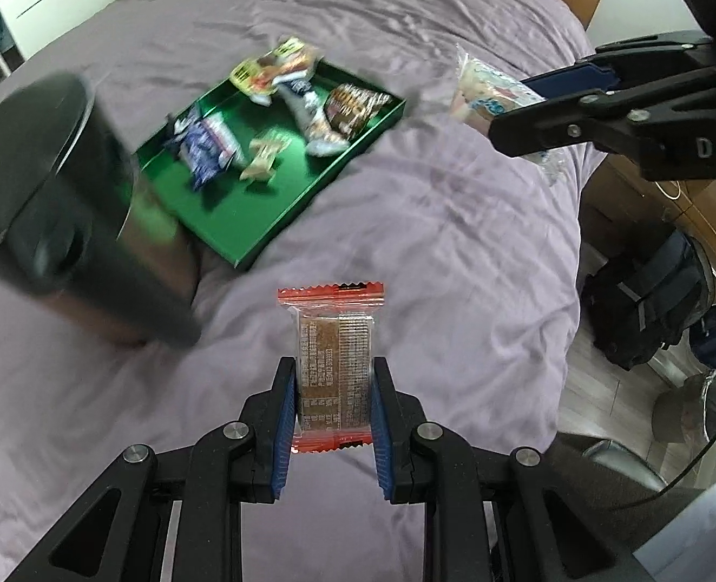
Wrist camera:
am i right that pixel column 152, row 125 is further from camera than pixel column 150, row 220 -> Yes
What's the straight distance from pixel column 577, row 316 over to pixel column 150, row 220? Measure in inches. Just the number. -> 18.2
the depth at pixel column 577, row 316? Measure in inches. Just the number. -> 14.0
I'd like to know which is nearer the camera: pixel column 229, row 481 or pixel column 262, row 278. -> pixel column 229, row 481
